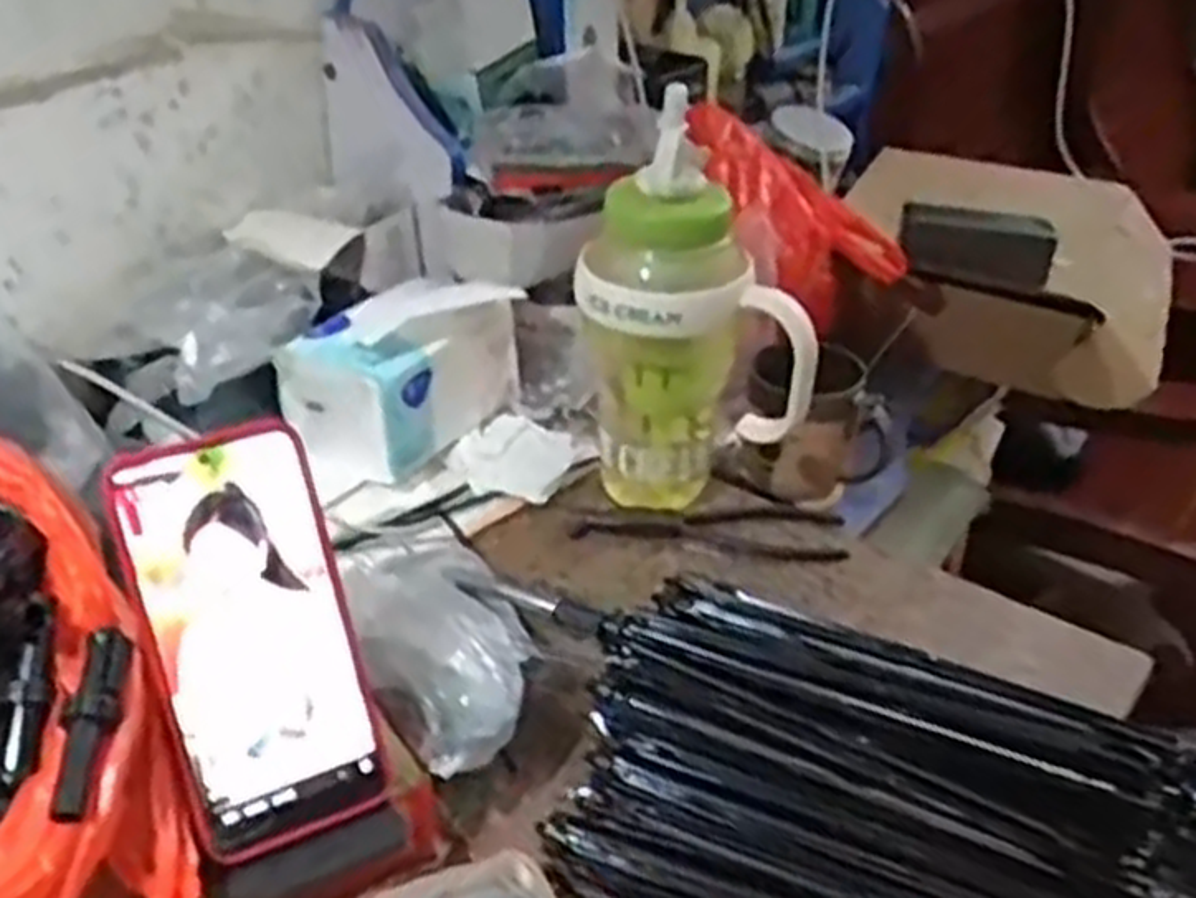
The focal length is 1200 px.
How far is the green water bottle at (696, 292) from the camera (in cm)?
72.2
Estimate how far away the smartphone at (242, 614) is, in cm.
47.3
